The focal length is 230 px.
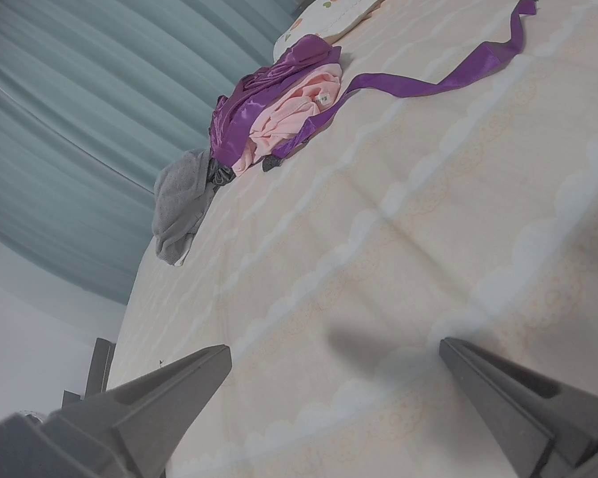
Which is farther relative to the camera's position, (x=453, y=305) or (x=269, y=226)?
(x=269, y=226)

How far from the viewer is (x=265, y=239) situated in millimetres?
222

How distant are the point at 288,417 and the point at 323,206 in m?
0.146

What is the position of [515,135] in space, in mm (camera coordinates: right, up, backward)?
(109, 54, -80)

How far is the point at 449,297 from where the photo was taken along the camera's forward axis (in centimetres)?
8.3

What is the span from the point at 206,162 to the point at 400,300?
1.577 feet

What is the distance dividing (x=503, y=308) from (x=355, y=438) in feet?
0.283

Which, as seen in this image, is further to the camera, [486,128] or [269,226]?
[269,226]

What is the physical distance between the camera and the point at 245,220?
0.283 m

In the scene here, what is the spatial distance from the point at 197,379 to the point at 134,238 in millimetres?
2257

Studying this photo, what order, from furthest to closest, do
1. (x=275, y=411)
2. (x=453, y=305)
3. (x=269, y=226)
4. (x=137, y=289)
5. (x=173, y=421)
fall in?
(x=137, y=289) → (x=269, y=226) → (x=275, y=411) → (x=453, y=305) → (x=173, y=421)

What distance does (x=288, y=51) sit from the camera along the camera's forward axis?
0.254 m

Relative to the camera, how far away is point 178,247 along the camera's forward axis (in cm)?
44.7

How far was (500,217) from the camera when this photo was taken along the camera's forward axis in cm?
7.8

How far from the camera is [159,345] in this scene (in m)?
0.356

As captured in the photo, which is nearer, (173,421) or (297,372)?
(173,421)

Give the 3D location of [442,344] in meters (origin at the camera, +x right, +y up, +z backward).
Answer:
(0.056, -0.043, -0.076)

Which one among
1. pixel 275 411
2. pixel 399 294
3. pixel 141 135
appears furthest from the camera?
pixel 141 135

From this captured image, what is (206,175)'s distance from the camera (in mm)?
480

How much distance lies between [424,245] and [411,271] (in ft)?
0.048

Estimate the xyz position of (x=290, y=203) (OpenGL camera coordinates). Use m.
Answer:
(-0.008, 0.034, -0.220)

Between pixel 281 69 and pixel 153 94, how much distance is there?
4.741 ft

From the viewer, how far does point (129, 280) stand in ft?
6.980
